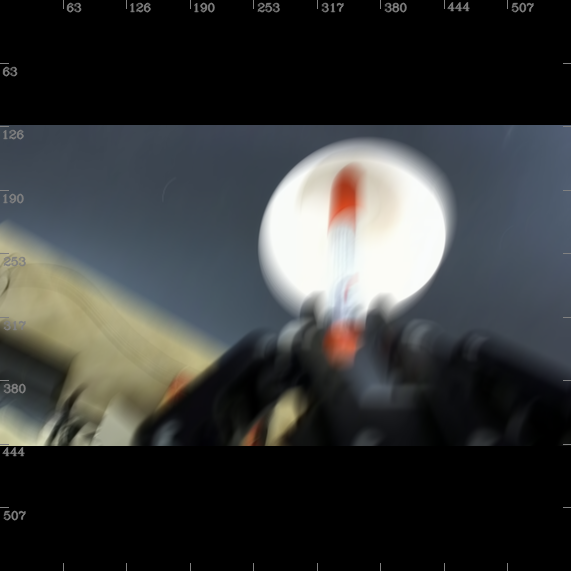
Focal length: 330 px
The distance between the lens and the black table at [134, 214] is 286 millimetres.
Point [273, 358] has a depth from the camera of 117 millimetres.
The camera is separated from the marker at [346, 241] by 192 millimetres.
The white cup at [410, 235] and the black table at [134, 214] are 231 millimetres apart.
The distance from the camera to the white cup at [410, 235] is 181 millimetres.
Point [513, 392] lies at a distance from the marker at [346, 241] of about 113 millimetres.
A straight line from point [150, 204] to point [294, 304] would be 155 millimetres long.
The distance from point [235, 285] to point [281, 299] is 46 millimetres.
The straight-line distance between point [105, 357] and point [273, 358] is 1567 millimetres.
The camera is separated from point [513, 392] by 105 millimetres.
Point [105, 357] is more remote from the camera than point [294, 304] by 1129 millimetres.
